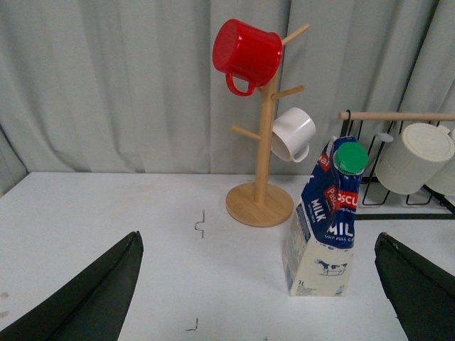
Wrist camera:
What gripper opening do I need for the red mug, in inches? around 4 inches
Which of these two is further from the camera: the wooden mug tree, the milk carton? the wooden mug tree
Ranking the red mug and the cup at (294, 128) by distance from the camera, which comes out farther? the cup
